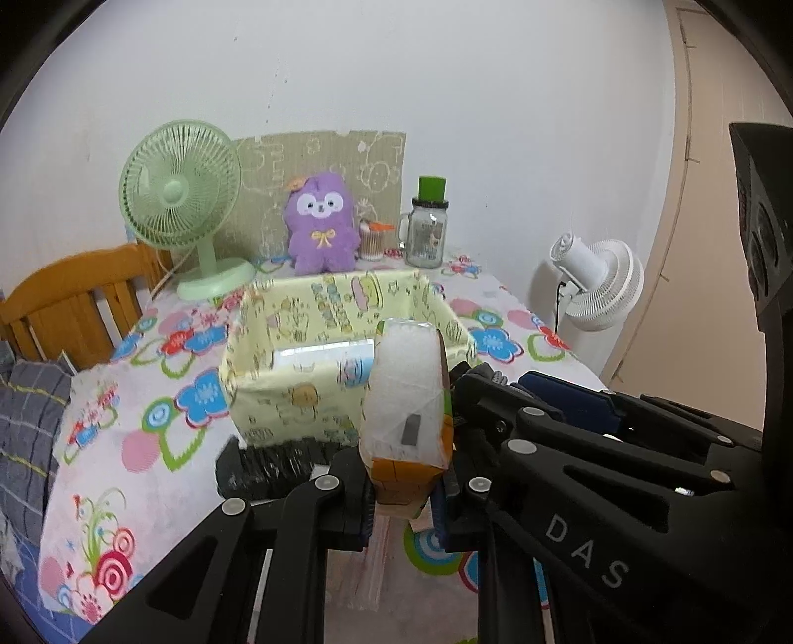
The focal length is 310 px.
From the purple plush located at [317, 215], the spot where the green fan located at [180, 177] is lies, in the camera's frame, 0.165 m left, 0.000 m up and 0.215 m back.
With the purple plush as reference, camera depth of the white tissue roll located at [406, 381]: closer.
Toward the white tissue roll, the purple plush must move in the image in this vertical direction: down.
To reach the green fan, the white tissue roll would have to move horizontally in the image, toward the left.
